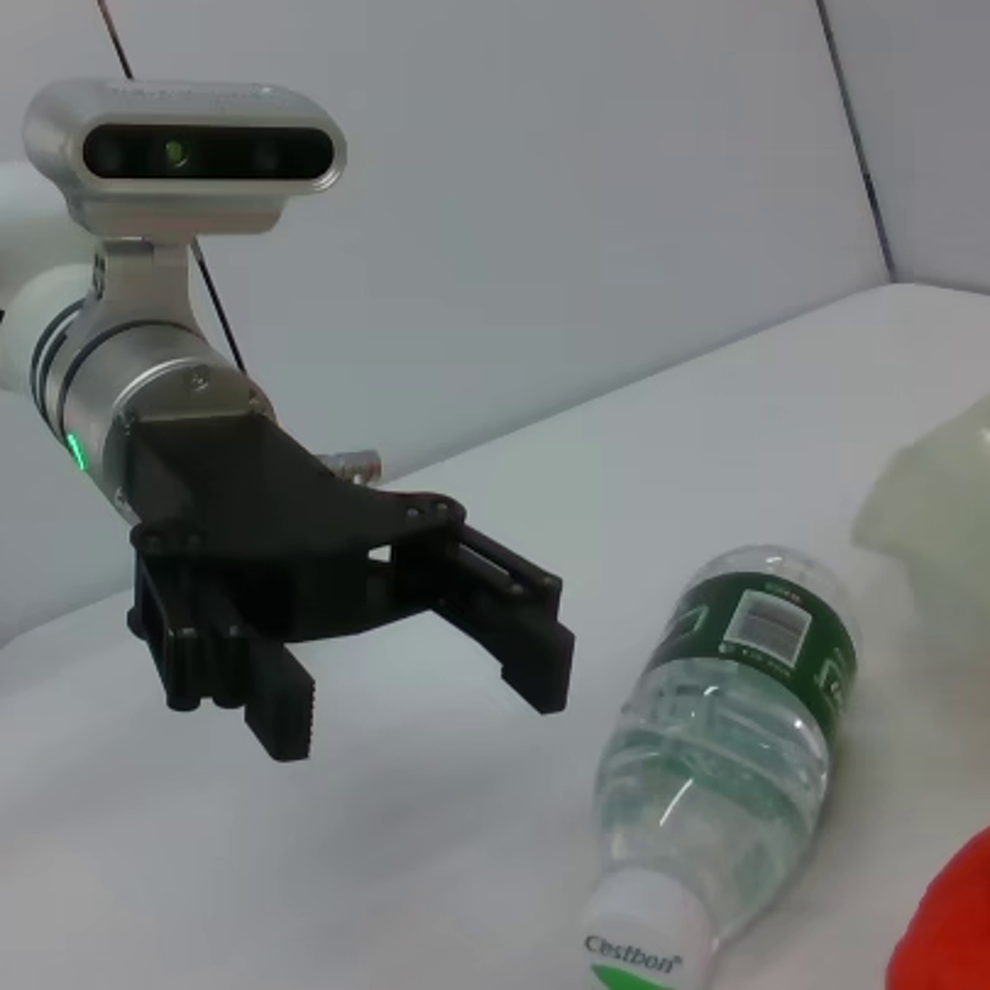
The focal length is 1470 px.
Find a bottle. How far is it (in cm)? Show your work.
Position in the image: (717, 746)
Edges: (608, 741), (825, 808)
Size in pixels = √((825 − 608)² + (808 − 741)²) = 227 px
True size ≈ 6.1 cm
Distance from the camera = focal length × true size / size in pixels = 1470 × 6.1 / 227 = 39.5 cm
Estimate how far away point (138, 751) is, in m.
0.662
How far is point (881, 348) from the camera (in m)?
0.825
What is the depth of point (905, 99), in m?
0.854
